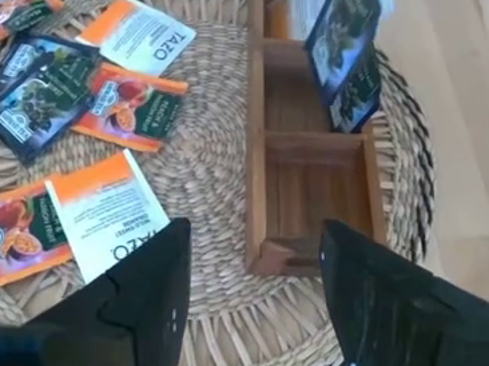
Operator: how much further forward from the gripper tips to the orange peach-and-passion-fruit tea sachet located at 12,234
Give it in cm. No need to be exact. Say it as you would aloud.
Robot: Seventeen centimetres
Operator: what's the side-to-side gap from the fingers to the orange peach-and-passion-fruit tea sachet located at 12,234
Give it in cm. No need to be exact. Say it as you would aloud.
Robot: Left fifteen centimetres
